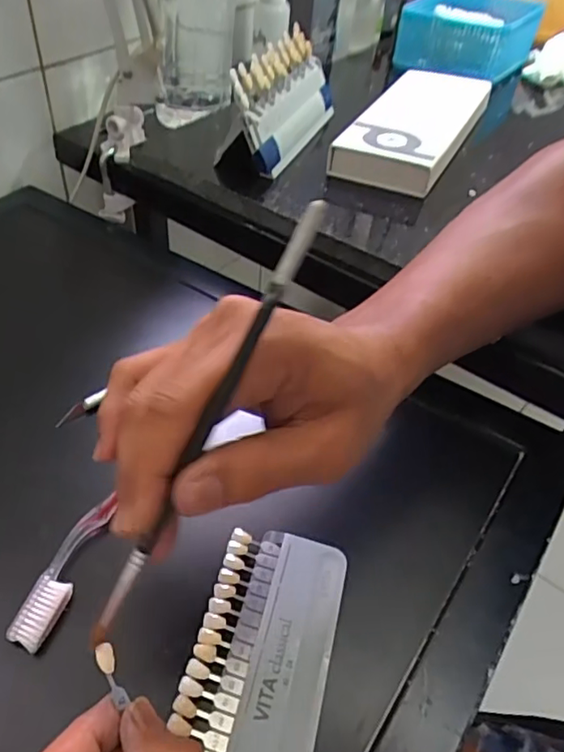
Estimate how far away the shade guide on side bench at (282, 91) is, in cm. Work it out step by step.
Edges: (297, 24), (273, 178)
True span parallel to the image plane ~ 15.3 cm
Apparent span = sqrt((297 - 273)**2 + (178 - 24)**2) = 156 px
Focal length ~ 570 px
Depth = focal length * true span / apparent span = 570 * 15.3 / 156 = 55.9 cm
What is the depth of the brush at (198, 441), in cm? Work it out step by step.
Edges: (322, 198), (94, 647)
True span parallel to the image plane ~ 18.5 cm
Apparent span = sqrt((322 - 94)**2 + (647 - 198)**2) = 504 px
Depth = focal length * true span / apparent span = 570 * 18.5 / 504 = 20.9 cm
